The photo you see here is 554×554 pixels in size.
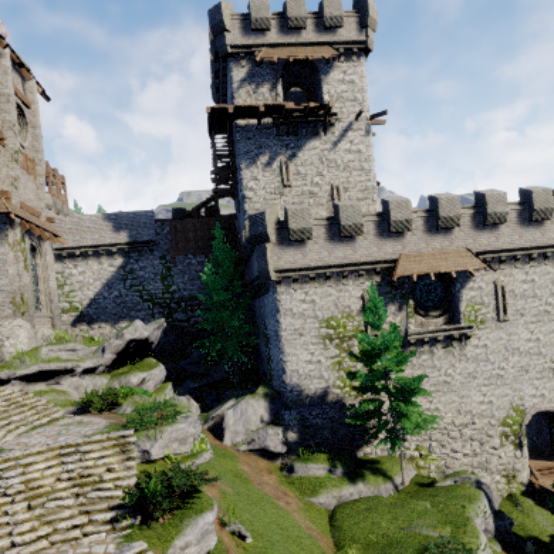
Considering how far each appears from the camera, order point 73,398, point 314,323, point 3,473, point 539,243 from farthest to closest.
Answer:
point 539,243, point 314,323, point 73,398, point 3,473

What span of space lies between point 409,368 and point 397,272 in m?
5.99

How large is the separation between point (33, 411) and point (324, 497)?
13981 mm

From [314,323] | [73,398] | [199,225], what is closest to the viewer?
[73,398]

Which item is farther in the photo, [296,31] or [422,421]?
[296,31]

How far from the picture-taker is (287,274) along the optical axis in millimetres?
26502

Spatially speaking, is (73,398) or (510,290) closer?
(73,398)

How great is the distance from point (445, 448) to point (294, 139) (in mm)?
22770

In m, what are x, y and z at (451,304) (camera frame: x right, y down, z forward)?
(10.96, 1.87, 28.67)

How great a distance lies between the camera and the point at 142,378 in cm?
2557

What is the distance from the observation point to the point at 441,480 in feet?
75.4

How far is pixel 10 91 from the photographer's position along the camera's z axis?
2376cm

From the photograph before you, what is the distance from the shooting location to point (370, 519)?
65.3 ft

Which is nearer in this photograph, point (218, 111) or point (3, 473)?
point (3, 473)

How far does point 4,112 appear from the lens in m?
23.6

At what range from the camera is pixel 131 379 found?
81.7 ft

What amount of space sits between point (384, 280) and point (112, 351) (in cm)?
1647

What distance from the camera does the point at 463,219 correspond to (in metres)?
28.1

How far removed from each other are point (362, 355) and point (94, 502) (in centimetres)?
1575

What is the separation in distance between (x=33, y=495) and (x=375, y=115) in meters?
31.1

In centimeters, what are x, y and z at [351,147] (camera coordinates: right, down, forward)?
(535, -912, 3374)

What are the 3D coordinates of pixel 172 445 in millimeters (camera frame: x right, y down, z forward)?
(-3620, 5891, 15248)

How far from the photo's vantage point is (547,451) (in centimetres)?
2982
